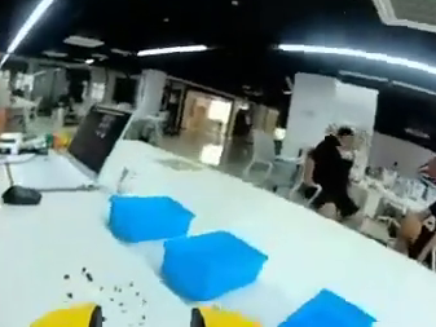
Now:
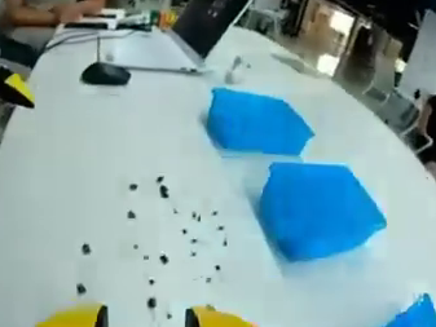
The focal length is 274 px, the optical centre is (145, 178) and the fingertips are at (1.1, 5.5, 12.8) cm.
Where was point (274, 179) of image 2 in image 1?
[169, 251]
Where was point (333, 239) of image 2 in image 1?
[227, 280]
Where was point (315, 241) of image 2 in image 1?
[213, 284]
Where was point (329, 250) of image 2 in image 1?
[226, 288]
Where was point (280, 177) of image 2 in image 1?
[173, 249]
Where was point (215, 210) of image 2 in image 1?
[130, 282]
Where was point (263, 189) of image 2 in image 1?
[162, 260]
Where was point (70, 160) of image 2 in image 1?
[12, 264]
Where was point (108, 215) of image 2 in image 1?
[50, 298]
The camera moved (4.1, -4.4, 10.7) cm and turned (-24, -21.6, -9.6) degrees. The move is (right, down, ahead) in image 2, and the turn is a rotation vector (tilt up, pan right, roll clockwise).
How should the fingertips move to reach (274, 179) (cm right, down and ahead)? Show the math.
Same point in image 1: (169, 251)
Lens distortion: too large to triangulate
Depth: about 30.2 cm
Right of the camera: about 15.5 cm
Down from the camera: about 0.0 cm
From the fingertips = (right, down, depth) - fingertips = (15.5, 0.0, 30.2) - (1.1, 5.5, 12.8) = (14.4, -5.5, 17.4) cm
Is that point where the fingertips would close? no
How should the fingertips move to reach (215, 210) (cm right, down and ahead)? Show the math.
Same point in image 1: (130, 282)
Lens distortion: too large to triangulate
Depth: about 31.3 cm
Right of the camera: about 8.2 cm
Down from the camera: about 3.7 cm
From the fingertips = (right, down, depth) - fingertips = (8.2, 3.7, 31.3) - (1.1, 5.5, 12.8) = (7.1, -1.8, 18.5) cm
Is that point where the fingertips would close? no
